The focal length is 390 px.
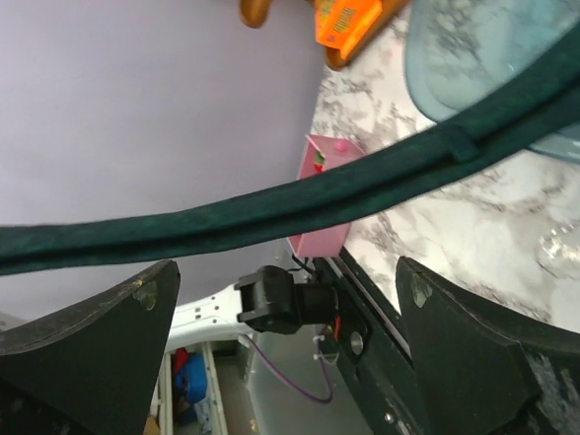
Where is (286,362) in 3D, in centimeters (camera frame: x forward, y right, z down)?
(79.7, -0.7, 29.8)

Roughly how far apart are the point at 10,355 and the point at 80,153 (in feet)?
2.246

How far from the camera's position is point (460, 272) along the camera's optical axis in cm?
37.1

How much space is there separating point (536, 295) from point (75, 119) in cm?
67.9

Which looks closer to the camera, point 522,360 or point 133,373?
point 522,360

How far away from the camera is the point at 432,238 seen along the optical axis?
0.409 m

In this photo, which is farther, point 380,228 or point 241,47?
point 241,47

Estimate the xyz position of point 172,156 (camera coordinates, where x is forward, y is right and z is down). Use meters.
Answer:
(0.710, -0.214, -0.111)

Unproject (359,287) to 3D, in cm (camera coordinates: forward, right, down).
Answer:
(54.6, 9.9, 9.9)

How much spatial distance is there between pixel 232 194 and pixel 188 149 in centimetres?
12.4

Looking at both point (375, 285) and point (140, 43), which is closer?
point (375, 285)

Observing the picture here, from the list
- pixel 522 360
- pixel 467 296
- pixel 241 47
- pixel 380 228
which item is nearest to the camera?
pixel 522 360

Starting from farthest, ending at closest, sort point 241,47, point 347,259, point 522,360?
point 241,47
point 347,259
point 522,360

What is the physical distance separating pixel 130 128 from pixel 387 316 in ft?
1.694

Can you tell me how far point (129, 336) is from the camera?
0.106 m

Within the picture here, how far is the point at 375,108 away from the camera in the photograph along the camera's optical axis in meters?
0.526

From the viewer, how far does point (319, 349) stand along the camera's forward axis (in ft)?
2.109

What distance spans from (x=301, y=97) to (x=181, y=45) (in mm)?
228

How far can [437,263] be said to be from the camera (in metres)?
0.401

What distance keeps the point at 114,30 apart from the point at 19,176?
289 mm

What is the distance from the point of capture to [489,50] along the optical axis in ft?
1.140

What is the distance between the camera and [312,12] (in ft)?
2.193

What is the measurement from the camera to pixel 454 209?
0.381 metres
